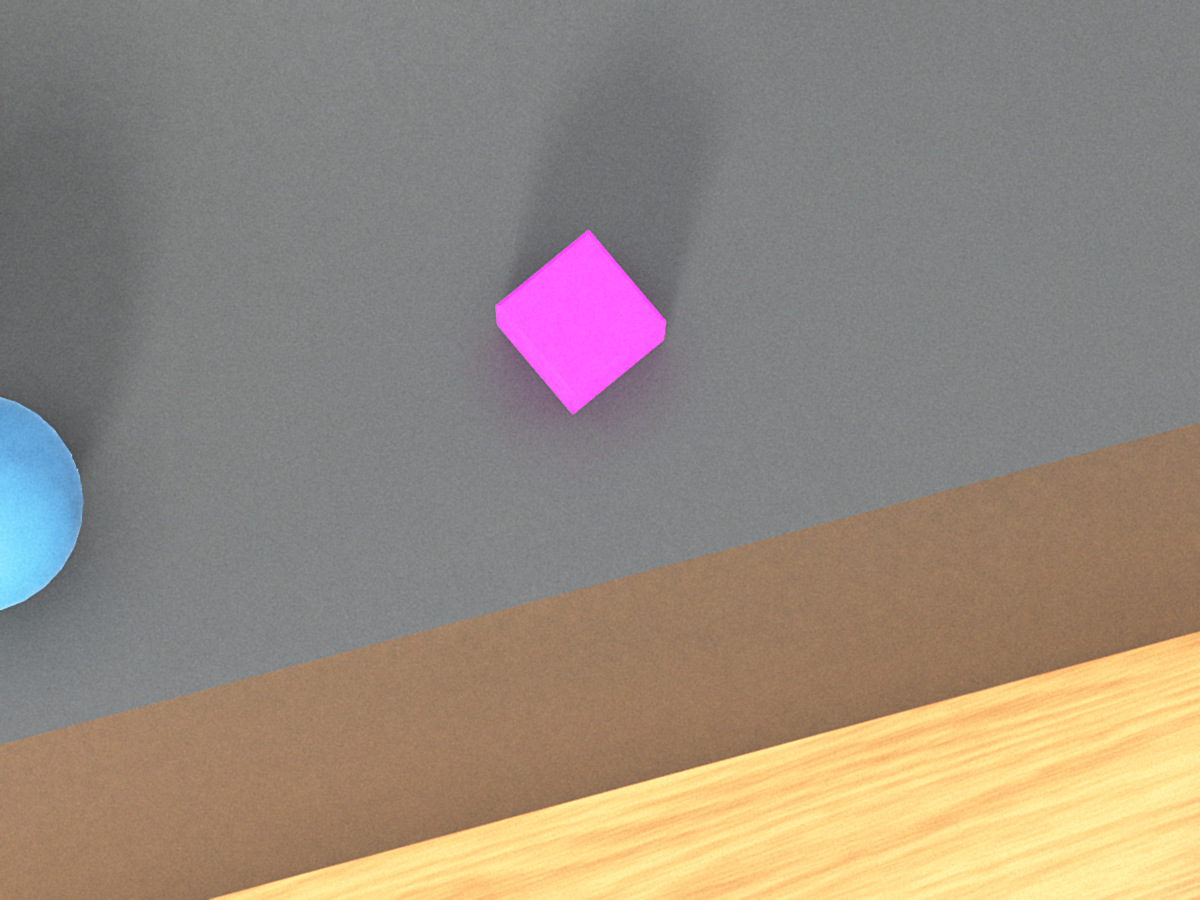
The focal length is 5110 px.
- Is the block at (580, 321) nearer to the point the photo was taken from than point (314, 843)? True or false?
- true
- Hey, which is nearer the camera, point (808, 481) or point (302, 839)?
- point (808, 481)
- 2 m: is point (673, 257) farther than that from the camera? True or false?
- false
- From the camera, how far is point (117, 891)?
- 1.3 m
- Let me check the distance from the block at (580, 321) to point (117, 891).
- 0.4 m
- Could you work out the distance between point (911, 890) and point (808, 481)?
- 0.5 m
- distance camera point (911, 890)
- 1.4 m
